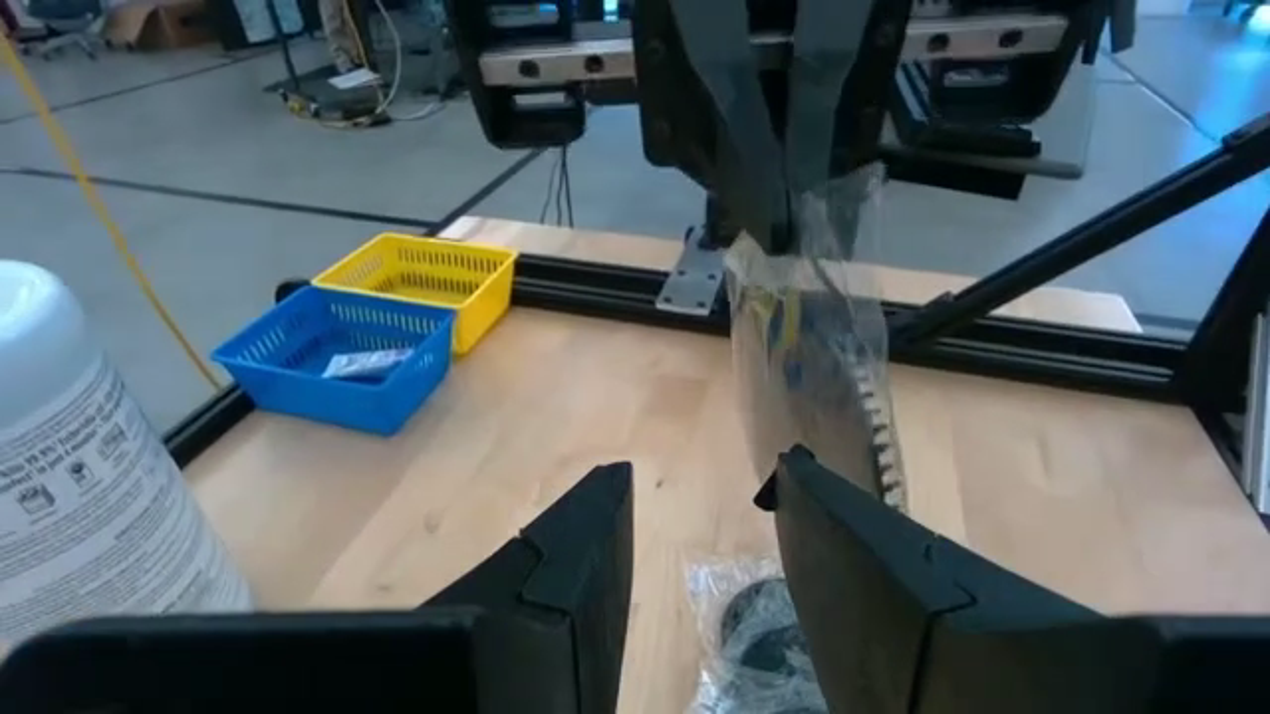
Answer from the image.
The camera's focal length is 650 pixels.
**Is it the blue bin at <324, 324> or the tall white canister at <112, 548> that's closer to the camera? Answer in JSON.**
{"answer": "tall white canister"}

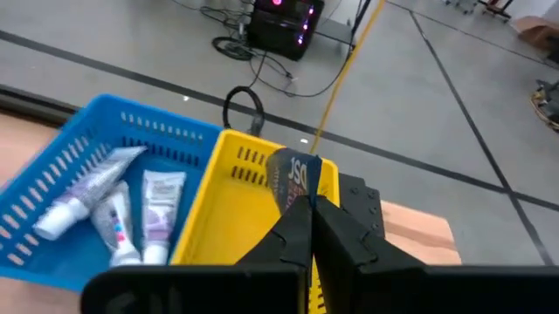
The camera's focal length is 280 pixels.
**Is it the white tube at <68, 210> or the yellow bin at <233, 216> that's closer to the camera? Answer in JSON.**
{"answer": "white tube"}

